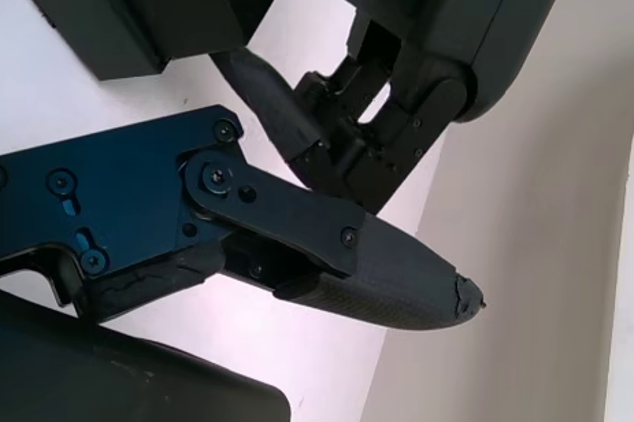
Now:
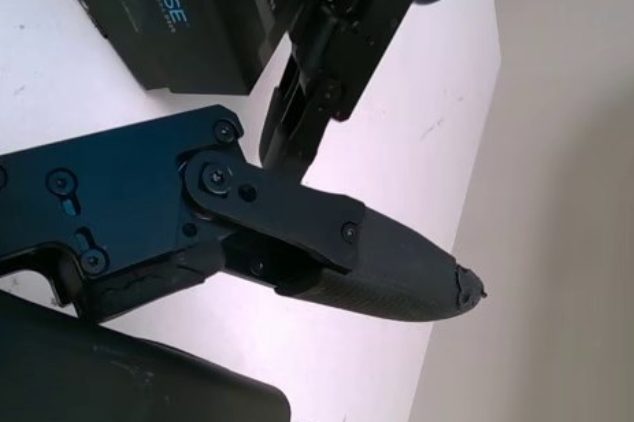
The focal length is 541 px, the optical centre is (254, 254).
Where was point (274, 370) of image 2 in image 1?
[232, 357]
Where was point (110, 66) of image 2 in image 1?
[59, 58]
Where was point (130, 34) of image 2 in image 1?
[79, 28]
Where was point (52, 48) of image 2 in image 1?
out of view
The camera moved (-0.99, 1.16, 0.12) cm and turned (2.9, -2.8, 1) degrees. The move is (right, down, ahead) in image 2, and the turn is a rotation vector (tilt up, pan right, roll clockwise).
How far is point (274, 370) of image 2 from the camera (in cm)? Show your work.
In image 1: (232, 357)
Lens distortion: small
Without the rotation = (232, 357) rotated by (-2.9, 2.8, -1) degrees = (260, 386)
Disparity in y = 386 - 370 = 16 px
Pixels from centre = 386 - 254 = 132 px
Depth = (focal length × move down - pixels from centre × move ahead) / disparity = (541 × 1.16 - 132 × 0.12) / 16 = (627.56 - 15.84) / 16 = 611.72 / 16 = 38.2 cm
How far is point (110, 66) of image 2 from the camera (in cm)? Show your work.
In image 1: (59, 58)
Lens distortion: small
Without the rotation = (59, 58) rotated by (-2.9, 2.8, -1) degrees = (88, 94)
Disparity in y = 94 - 66 = 28 px
Pixels from centre = 94 - 254 = -160 px
Depth = (focal length × move down - pixels from centre × move ahead) / disparity = (541 × 1.16 - (-160) × 0.12) / 28 = (627.56 - (-19.2)) / 28 = 646.76 / 28 = 23.1 cm
